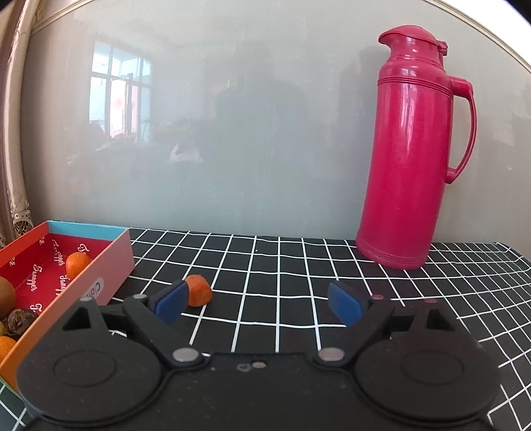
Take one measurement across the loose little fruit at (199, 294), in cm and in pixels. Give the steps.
Real span: about 3.4 cm
Edges: (197, 274), (201, 306)
Apparent span = sqrt((201 - 197)^2 + (306 - 274)^2) = 32 px
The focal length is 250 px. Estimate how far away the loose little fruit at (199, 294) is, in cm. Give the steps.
Depth = focal length * real span / apparent span = 250 * 3.4 / 32 = 26.6 cm
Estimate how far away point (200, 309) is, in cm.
24.8
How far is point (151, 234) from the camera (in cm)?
40.5
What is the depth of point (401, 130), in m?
0.288
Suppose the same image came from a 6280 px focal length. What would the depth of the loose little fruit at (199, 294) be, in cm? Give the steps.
Depth = focal length * real span / apparent span = 6280 * 3.4 / 32 = 667.2 cm
